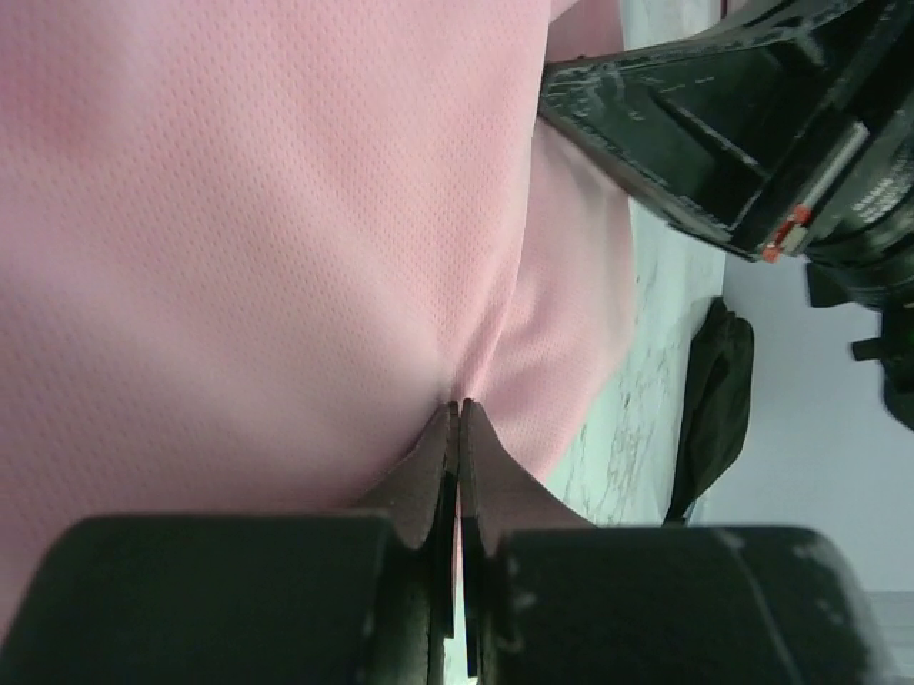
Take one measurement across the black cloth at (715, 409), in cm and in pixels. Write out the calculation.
Actual size ≈ 20.3 cm
Edges: (704, 492), (730, 311)
Size in the image = √((730 - 704)² + (492 - 311)²) = 183 px
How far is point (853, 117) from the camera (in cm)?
17.1
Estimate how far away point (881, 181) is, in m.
0.19
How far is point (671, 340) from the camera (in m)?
0.47
